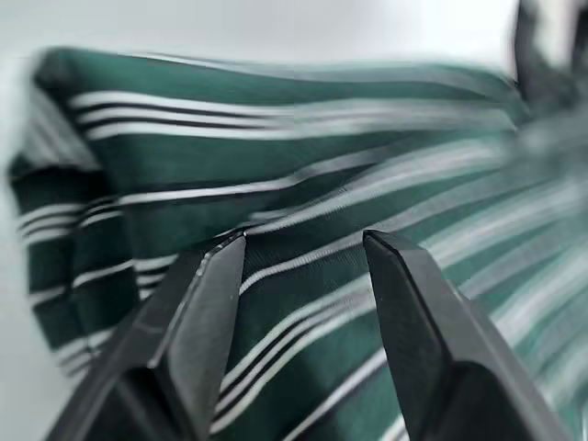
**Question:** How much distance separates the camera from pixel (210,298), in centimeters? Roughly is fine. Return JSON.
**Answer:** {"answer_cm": 7}

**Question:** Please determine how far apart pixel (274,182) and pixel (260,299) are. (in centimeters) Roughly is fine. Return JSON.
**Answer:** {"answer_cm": 4}

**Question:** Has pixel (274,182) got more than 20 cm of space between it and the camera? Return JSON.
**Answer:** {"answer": false}

